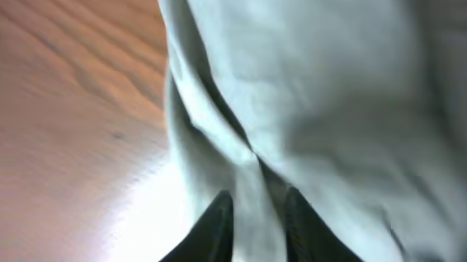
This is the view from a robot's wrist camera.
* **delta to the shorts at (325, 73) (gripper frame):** right 41 mm / up 25 mm / forward 86 mm
